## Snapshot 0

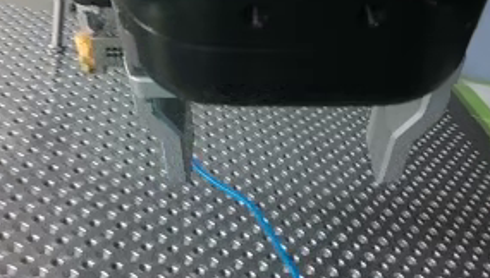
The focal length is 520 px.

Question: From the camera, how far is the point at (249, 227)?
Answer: Looking through the camera, the point at (249, 227) is about 44.5 centimeters away.

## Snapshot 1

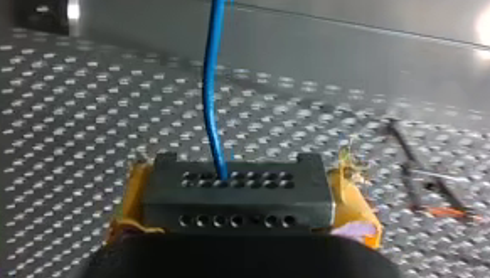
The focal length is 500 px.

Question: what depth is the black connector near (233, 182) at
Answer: The black connector near (233, 182) is at a depth of 11.8 centimeters.

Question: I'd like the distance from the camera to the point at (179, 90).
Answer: In camera coordinates, the point at (179, 90) has a depth of 44.9 centimeters.

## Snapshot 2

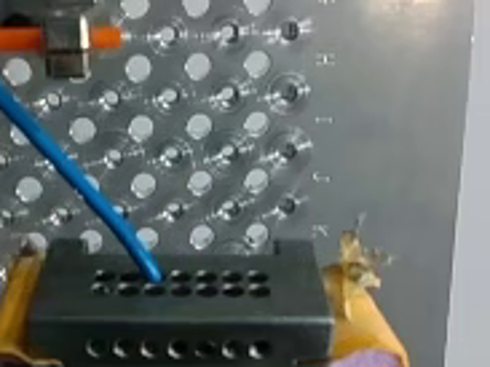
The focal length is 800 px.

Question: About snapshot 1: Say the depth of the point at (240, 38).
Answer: Relative to the camera, the point at (240, 38) sits at a depth of 42.9 centimeters.

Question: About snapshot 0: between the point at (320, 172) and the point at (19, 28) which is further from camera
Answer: In terms of distance to the camera, between the point at (320, 172) and the point at (19, 28) the larger belongs to the point at (19, 28).

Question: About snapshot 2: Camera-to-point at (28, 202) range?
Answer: The point at (28, 202) has a depth from the camera of 27.6 centimeters.

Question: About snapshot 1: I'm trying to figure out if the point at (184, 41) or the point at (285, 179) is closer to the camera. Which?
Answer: Of the point at (184, 41) and the point at (285, 179), the one in front from the camera's view is the point at (285, 179).

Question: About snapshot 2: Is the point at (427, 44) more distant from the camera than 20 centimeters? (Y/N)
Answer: Y

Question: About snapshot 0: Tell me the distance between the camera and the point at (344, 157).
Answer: The camera depth at the point at (344, 157) is 57.5 centimeters.

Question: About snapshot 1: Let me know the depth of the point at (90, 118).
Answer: Along the camera's viewing axis, the point at (90, 118) is 46.7 centimeters out.

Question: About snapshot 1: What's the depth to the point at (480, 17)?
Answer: The depth of the point at (480, 17) is 40.5 centimeters.

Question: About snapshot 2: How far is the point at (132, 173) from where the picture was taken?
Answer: The z-distance from the camera to the point at (132, 173) is 27.8 centimeters.

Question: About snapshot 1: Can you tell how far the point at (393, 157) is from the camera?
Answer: The point at (393, 157) lies at roughly 44.9 centimeters from the camera.

